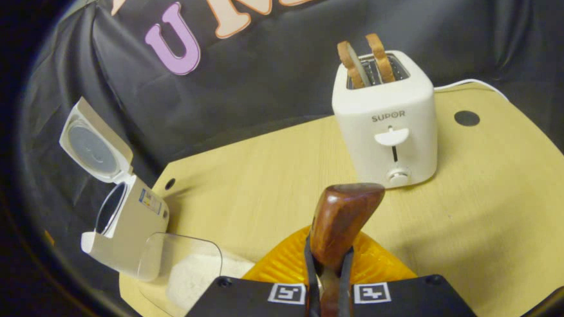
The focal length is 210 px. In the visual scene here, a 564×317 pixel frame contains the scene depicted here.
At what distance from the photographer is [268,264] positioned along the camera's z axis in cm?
9.4

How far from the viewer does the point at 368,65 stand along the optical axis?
28.8 cm

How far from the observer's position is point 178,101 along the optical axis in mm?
734

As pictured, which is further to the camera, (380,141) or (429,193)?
(429,193)

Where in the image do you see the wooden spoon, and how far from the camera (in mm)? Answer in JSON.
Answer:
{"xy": [339, 222], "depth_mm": 83}

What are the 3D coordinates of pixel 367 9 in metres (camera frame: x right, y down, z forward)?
(0.180, -0.410, 0.343)

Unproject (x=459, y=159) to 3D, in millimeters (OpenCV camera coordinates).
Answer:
(277, 9, 240)

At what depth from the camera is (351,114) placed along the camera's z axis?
208 mm

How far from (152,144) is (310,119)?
2.767 feet

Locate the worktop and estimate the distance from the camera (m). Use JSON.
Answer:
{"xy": [496, 215], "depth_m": 0.147}

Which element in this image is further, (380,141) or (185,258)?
(185,258)

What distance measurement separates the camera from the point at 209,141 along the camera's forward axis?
84.3cm

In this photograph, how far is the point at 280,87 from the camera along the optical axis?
591 millimetres

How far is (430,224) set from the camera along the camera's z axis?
206 mm

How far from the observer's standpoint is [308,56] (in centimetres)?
49.4

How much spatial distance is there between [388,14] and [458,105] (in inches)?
11.96

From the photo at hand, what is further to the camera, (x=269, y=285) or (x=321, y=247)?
(x=321, y=247)

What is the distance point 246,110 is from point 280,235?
0.507 metres

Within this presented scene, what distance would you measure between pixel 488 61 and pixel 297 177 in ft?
1.946

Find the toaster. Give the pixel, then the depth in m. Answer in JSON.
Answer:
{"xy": [385, 120], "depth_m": 0.192}
